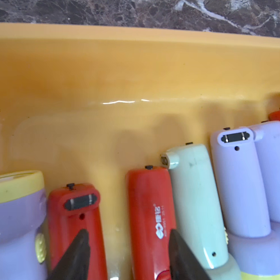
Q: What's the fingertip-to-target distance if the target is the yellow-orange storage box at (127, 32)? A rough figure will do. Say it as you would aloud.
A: Four inches.
